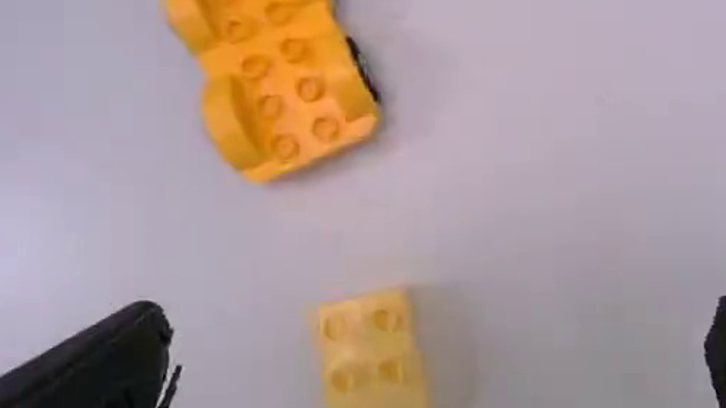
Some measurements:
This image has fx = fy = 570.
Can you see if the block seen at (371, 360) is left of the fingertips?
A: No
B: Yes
B: Yes
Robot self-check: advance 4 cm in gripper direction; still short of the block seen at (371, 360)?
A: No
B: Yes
B: Yes
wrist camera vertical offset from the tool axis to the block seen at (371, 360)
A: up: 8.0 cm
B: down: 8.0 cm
B: down: 8.0 cm
